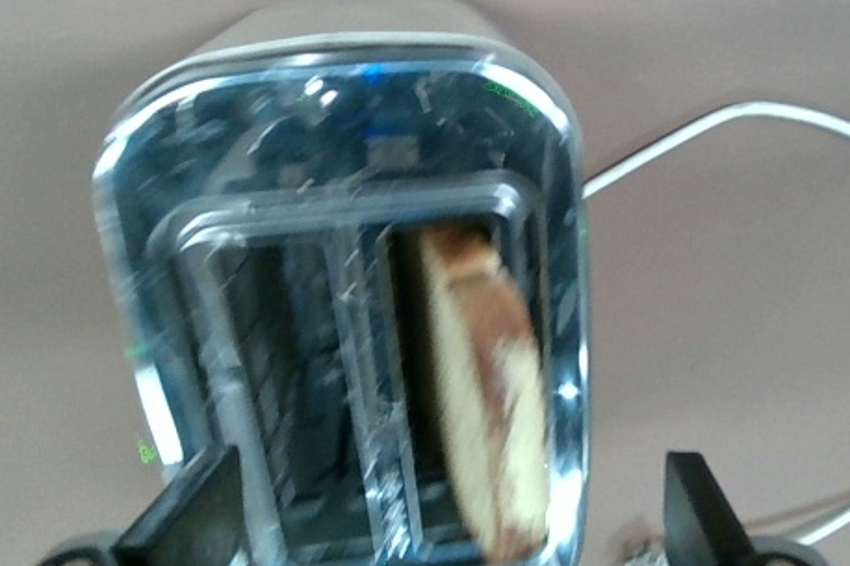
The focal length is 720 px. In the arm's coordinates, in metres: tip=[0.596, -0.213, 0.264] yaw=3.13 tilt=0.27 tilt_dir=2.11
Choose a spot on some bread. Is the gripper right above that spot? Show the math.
Bread: at (487, 416)
Spot straight below the gripper: (440, 327)
Offset right in the image ≈ 0.011 m
Offset up in the image ≈ -0.017 m
Image right, in the arm's axes = (cos(yaw), sin(yaw)) = (cos(3.13), sin(3.13)) = (-1.000, 0.012)
Image up, in the arm's axes = (-sin(yaw), cos(yaw)) = (-0.012, -1.000)
Move = offset right × image right + offset up × image up = 0.011 × (-1.000, 0.012) + (-0.017) × (-0.012, -1.000) = (-0.011, 0.017) m
New position = tip + move = (0.596, -0.213) + (-0.011, 0.017) = (0.585, -0.196) m
Length of the move = √((-0.011)² + 0.017²) = 0.02025 m
Lined up (within 0.02 m)? 0.02025 ≥ 0.02, so no
